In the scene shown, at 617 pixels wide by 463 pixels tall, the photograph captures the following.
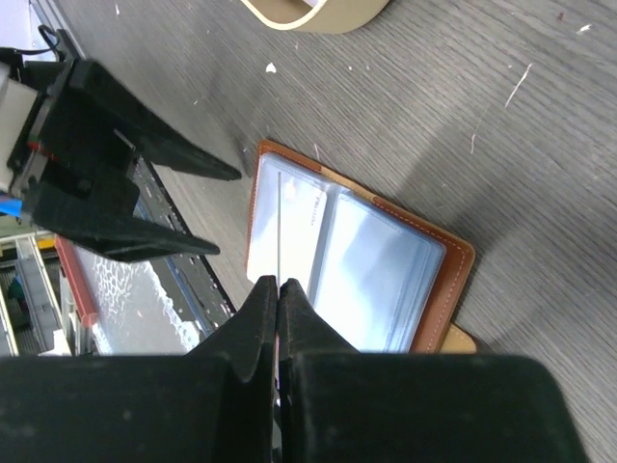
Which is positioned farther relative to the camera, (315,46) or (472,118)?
(315,46)

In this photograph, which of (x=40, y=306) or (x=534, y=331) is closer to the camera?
(x=534, y=331)

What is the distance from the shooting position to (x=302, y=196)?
0.805 feet

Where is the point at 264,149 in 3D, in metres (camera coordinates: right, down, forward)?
(-0.030, -0.054, 0.278)

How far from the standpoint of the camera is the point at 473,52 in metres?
0.169

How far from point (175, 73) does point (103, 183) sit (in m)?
0.141

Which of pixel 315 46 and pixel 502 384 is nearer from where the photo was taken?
pixel 502 384

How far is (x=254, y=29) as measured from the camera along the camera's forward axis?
0.883 feet

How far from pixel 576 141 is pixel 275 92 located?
0.564ft

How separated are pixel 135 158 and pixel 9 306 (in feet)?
14.318

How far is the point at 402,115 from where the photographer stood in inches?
7.83

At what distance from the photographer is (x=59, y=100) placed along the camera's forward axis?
23.1 centimetres

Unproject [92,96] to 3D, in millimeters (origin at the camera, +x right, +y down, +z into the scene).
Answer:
(-128, -79, 239)

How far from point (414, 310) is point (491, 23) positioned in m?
0.124

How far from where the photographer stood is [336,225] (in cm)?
22.8

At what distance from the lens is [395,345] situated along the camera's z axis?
21.3cm

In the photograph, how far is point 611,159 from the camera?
142mm

